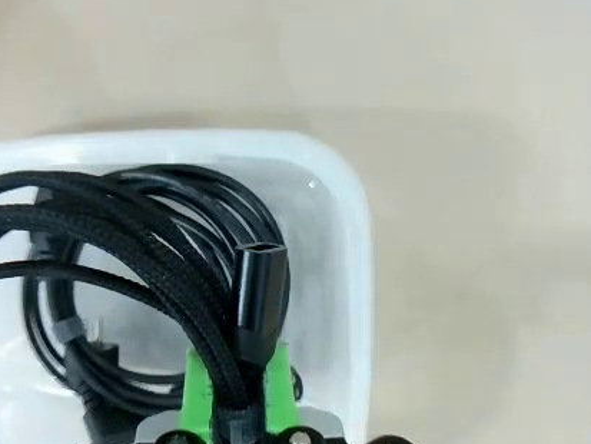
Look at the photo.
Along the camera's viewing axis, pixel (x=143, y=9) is 299 millimetres out.
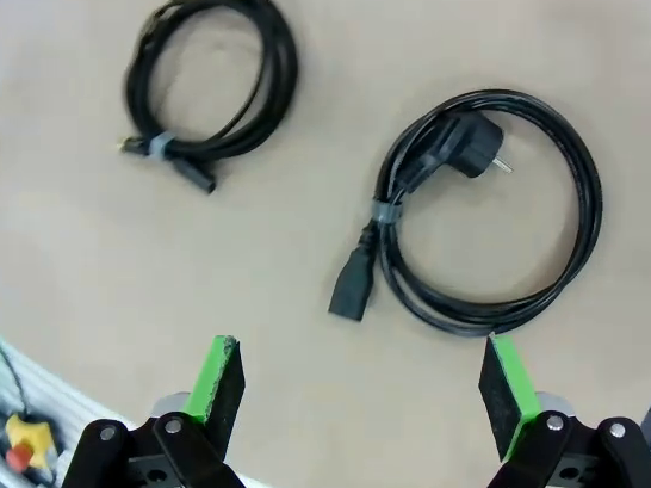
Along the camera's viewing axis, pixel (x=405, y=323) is 292 millimetres out.
